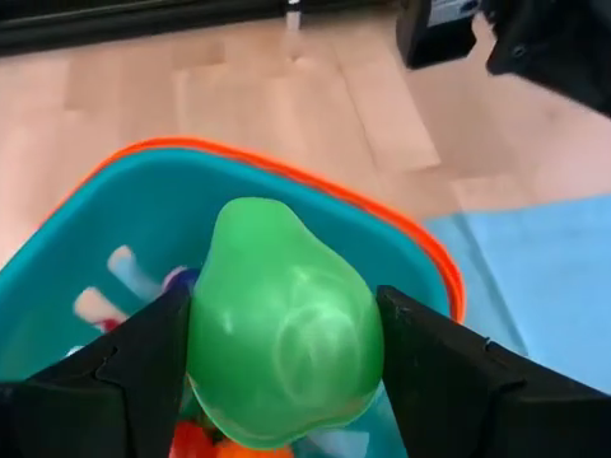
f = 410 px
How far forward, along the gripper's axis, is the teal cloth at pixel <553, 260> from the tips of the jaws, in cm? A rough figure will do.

14 centimeters

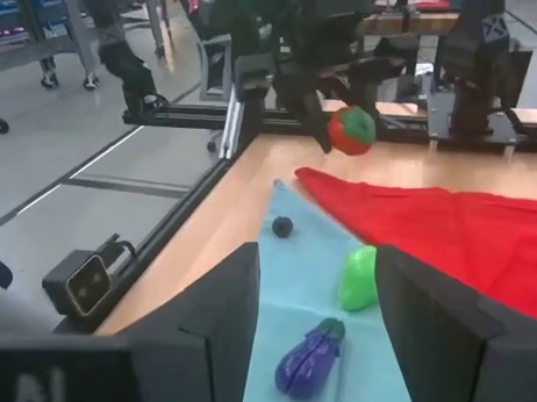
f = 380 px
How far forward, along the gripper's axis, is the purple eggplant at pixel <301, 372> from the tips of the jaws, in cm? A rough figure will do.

11 centimeters

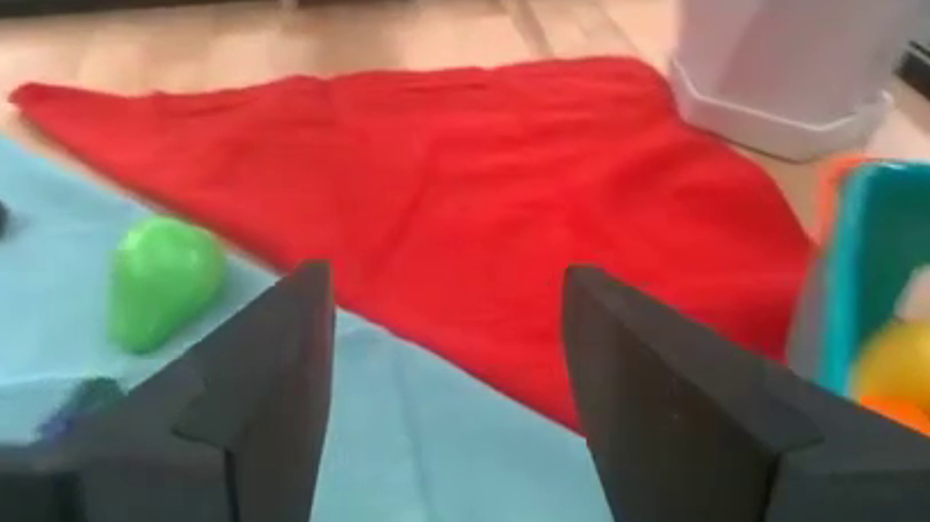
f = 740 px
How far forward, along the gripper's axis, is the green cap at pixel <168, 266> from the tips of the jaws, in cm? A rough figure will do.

20 centimeters

